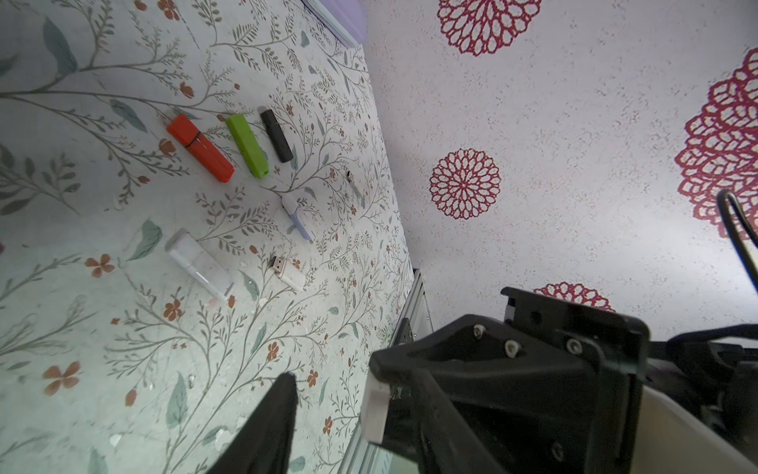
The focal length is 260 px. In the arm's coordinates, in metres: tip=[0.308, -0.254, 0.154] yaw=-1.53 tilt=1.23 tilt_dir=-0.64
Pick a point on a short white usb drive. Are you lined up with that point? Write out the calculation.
Short white usb drive: at (288, 273)
Spot straight below the gripper: (149, 365)
Gap right in the image: about 0.108 m
Gap up in the image: about 0.075 m
Image right, in the arm's axes = (cos(yaw), sin(yaw)) = (cos(-1.53), sin(-1.53)) = (0.041, -0.999)
Image up, in the arm's axes = (-sin(yaw), cos(yaw)) = (0.999, 0.041)
Move = gap right * image right + gap up * image up = 0.108 * (0.041, -0.999) + 0.075 * (0.999, 0.041) = (0.079, -0.105) m
Goal = tip + move = (0.308, -0.254) + (0.079, -0.105) = (0.387, -0.359) m
Length of the move = sqrt(0.079^2 + (-0.105)^2) = 0.131 m
Lined up (within 0.02 m)? 0.131 >= 0.02, so no
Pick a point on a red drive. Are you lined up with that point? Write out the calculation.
Red drive: at (182, 129)
Spot straight below the gripper: (149, 365)
Gap right in the image: about -0.018 m (measured parallel to the ground, though from here the point appears right of the landing spot)
Gap up in the image: about 0.152 m
Image right, in the arm's axes = (cos(yaw), sin(yaw)) = (cos(-1.53), sin(-1.53)) = (0.041, -0.999)
Image up, in the arm's axes = (-sin(yaw), cos(yaw)) = (0.999, 0.041)
Move = gap right * image right + gap up * image up = -0.018 * (0.041, -0.999) + 0.152 * (0.999, 0.041) = (0.151, 0.024) m
Goal = tip + move = (0.308, -0.254) + (0.151, 0.024) = (0.459, -0.230) m
Length of the move = sqrt(0.151^2 + 0.024^2) = 0.153 m
Lined up (within 0.02 m)? 0.153 >= 0.02, so no
